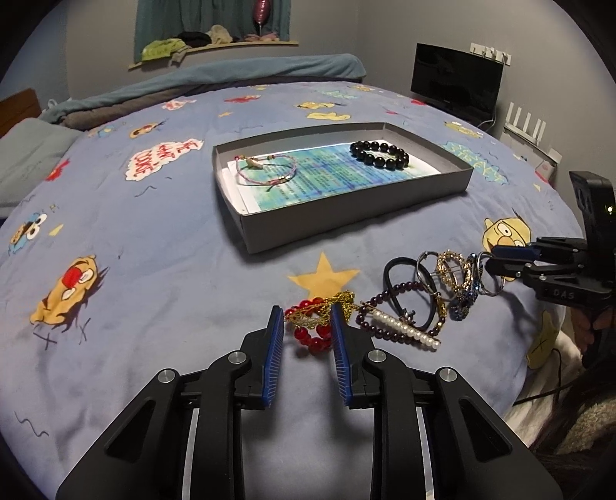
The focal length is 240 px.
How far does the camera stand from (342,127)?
13.32 inches

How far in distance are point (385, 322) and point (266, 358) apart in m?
0.102

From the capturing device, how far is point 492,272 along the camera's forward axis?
0.598ft

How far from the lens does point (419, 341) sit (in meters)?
0.147

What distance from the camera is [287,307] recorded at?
156 mm

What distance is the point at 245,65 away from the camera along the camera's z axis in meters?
0.886

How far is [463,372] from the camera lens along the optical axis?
0.130 meters

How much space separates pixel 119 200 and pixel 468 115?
1.769m

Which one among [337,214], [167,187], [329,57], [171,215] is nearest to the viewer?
[337,214]

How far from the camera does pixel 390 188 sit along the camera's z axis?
0.631ft

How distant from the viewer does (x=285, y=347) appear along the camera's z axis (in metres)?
0.138

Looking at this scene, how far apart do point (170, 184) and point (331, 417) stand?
31.0cm

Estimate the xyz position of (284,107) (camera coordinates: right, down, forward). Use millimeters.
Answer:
(-63, -392, 545)

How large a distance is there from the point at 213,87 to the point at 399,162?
1065 mm

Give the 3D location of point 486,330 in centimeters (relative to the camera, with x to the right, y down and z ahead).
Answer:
(15.2, 6.4, 15.1)

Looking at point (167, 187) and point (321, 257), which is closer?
point (321, 257)

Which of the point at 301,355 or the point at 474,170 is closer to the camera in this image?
the point at 301,355
